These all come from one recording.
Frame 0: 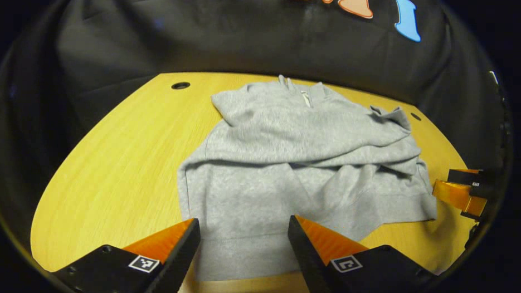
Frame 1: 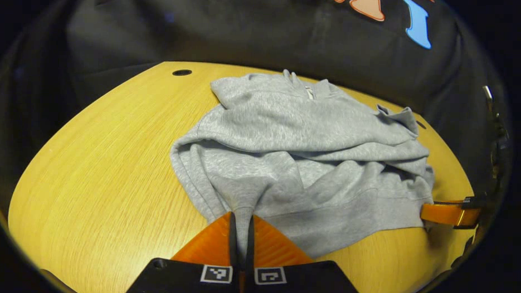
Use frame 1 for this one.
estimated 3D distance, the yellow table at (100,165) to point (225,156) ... 16.1 cm
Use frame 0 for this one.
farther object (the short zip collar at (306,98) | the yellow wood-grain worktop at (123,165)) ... the short zip collar
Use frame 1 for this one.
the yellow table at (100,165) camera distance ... 15.0 cm
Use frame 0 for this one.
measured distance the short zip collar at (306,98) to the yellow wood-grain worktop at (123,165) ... 39.0 cm
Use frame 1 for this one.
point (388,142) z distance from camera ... 22.3 cm
